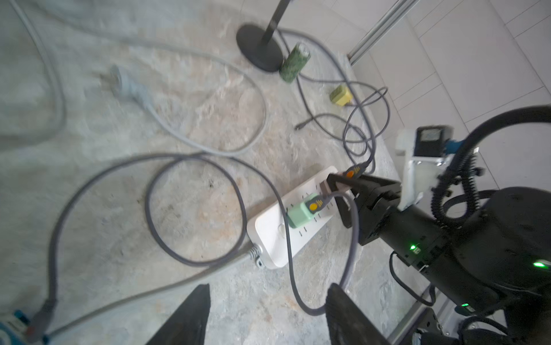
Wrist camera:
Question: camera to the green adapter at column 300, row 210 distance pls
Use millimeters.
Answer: roughly 253 mm

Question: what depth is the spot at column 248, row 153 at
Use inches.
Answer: roughly 12.6 in

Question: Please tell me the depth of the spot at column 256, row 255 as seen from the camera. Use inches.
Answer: roughly 10.3 in

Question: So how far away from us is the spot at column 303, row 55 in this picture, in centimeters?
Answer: roughly 39.1 cm

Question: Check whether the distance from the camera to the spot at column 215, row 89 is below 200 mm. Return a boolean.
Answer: false

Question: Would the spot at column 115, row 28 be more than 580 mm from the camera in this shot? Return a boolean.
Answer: false

